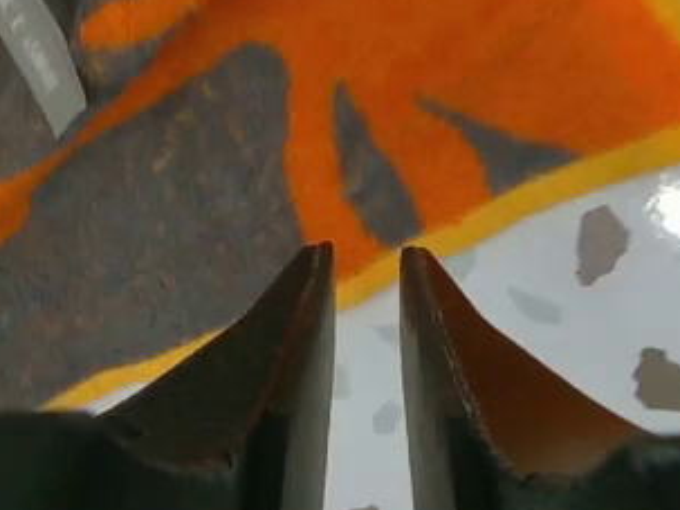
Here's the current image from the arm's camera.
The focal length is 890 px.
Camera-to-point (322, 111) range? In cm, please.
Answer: 21.1 cm.
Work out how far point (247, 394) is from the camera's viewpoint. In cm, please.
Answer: 8.6 cm.
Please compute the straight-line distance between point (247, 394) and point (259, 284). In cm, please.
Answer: 15.1 cm.
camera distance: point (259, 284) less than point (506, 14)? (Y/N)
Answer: N.
